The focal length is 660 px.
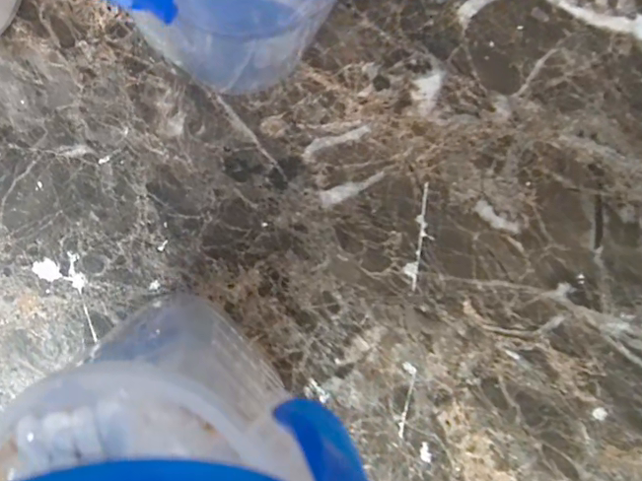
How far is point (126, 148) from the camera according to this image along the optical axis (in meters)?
0.233

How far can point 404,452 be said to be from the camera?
0.251 meters

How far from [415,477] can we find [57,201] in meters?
0.155

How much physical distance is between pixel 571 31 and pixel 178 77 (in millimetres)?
133

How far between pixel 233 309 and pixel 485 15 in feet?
0.421

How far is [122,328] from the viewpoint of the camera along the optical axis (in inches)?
9.20

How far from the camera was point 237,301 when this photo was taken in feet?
0.790

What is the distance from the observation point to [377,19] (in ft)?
0.799

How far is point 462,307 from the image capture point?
25.1cm

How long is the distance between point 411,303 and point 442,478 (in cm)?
5.7

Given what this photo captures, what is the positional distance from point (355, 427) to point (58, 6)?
17.8 cm

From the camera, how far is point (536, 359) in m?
0.256

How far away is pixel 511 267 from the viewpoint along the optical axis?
9.97 inches

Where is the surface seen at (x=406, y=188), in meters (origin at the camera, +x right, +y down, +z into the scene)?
(0.026, -0.017, 0.247)

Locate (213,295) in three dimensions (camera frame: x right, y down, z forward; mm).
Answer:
(-40, 18, 239)

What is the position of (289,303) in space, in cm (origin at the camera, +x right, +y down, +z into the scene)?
(-1.3, 2.0, 24.3)

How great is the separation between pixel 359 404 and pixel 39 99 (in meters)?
0.154

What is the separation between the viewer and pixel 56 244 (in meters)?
0.230
